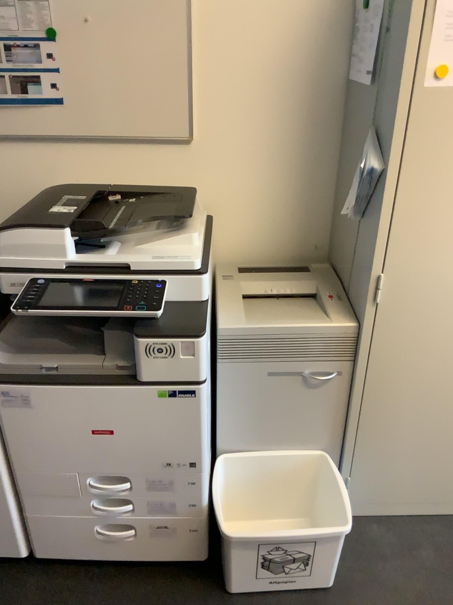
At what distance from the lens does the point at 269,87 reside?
5.46 feet

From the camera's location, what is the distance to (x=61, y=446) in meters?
1.45

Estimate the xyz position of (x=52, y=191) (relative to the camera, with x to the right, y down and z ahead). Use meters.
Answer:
(-0.55, -0.33, 1.59)

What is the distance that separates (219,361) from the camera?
1.57 m

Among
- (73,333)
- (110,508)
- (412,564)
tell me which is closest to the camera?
(73,333)

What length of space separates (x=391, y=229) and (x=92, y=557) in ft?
4.66

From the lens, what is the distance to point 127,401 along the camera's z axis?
136 cm

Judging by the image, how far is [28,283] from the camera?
1.37 meters

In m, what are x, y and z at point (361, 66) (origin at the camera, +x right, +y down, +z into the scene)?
(0.43, -0.72, 1.58)

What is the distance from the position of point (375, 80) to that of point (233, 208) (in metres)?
0.69

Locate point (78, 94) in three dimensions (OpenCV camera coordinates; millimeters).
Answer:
(-484, -659, 1640)

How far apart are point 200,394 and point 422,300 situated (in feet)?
2.27

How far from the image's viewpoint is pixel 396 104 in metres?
1.26

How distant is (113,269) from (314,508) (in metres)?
1.15

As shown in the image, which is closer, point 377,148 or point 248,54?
point 377,148

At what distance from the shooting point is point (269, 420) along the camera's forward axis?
169 cm

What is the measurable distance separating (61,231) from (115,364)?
1.27ft

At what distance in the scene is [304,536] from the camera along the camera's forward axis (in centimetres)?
151

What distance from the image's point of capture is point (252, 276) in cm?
178

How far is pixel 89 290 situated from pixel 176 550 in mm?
929

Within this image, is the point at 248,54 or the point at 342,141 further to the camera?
the point at 342,141

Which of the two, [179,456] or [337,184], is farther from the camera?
[337,184]

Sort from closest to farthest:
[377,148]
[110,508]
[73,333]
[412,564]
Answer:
[377,148], [73,333], [110,508], [412,564]
